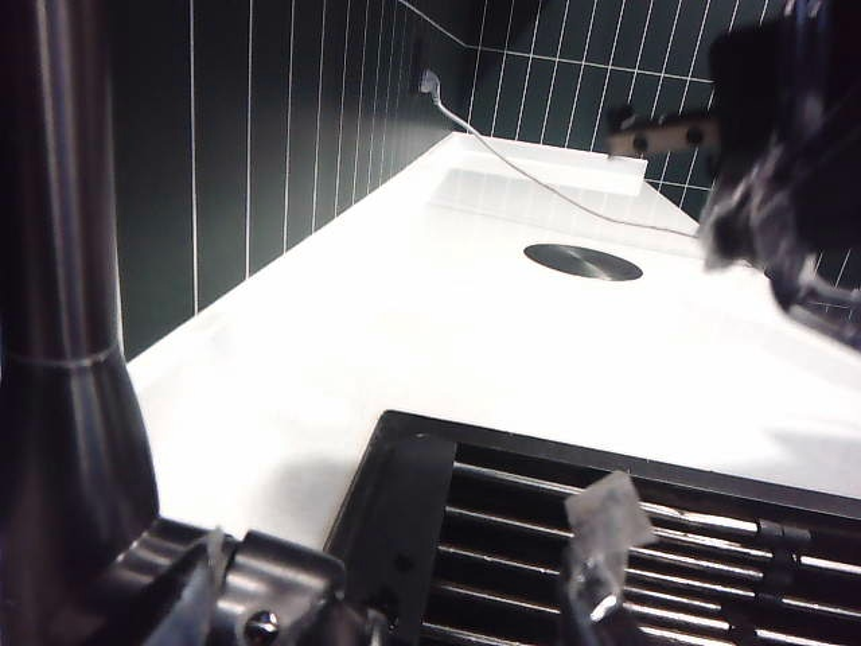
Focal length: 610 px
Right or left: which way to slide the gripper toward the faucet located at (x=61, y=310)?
Left.
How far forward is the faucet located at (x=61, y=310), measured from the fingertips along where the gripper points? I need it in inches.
2.2 inches.
